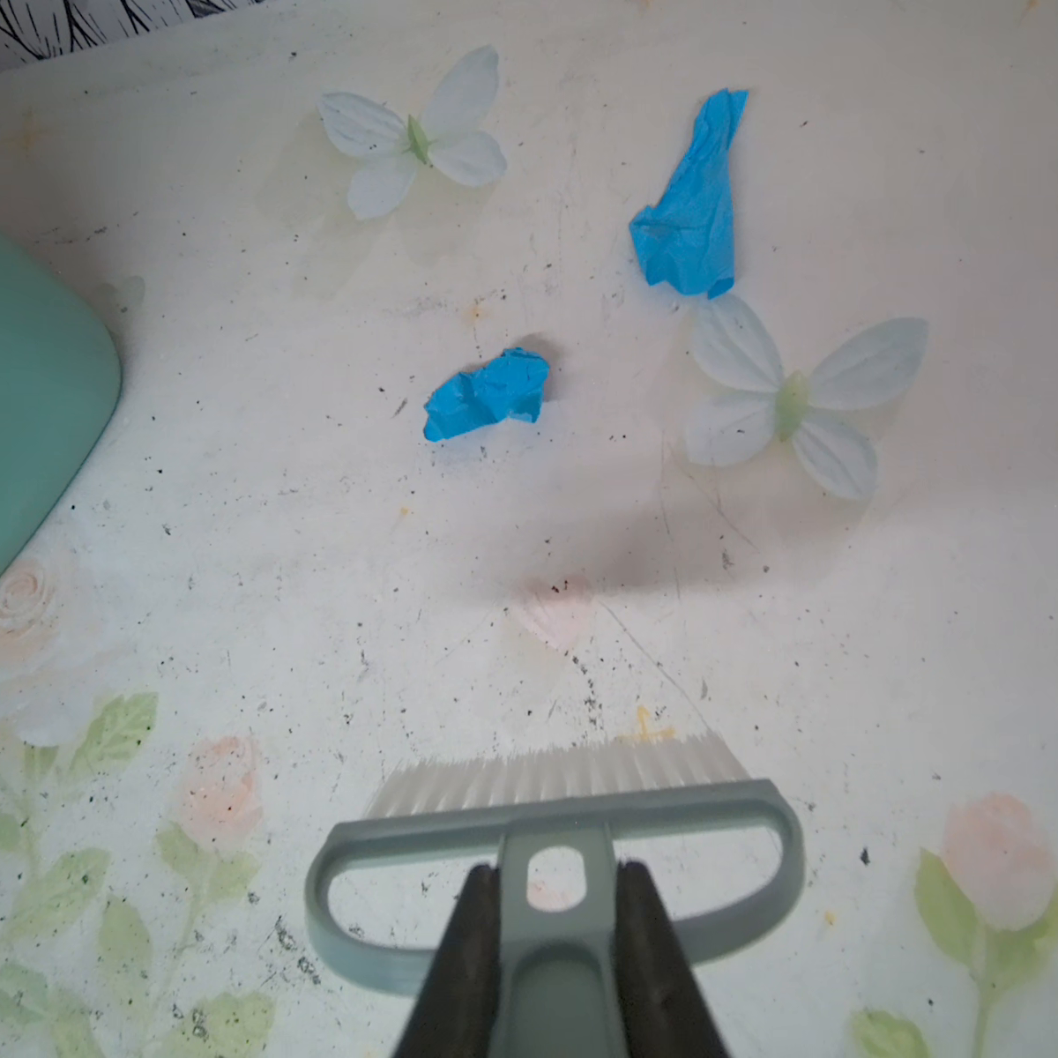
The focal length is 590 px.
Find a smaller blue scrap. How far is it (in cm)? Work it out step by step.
Pixel: (490, 394)
Edges: (425, 405), (546, 380)
Span in the image = sqrt((546 - 425)^2 + (405 - 380)^2) = 124 px
True span: about 5.9 cm
Depth = focal length * true span / span in the image = 590 * 5.9 / 124 = 28.1 cm
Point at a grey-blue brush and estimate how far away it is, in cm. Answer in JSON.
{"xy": [549, 967], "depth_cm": 7.0}
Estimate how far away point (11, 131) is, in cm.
36.3
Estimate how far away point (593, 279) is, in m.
0.296
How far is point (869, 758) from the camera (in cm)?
24.3
